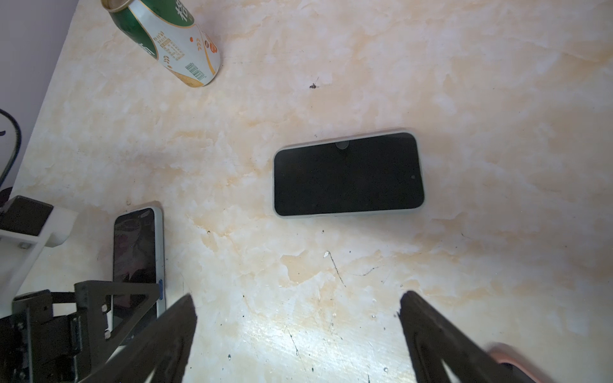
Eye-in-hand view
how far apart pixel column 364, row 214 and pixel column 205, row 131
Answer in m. 0.227
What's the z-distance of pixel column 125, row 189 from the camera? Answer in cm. 31.2
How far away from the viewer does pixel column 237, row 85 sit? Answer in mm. 291
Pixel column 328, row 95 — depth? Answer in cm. 25.1
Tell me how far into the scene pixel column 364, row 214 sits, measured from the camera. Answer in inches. 8.4
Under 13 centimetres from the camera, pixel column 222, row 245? No
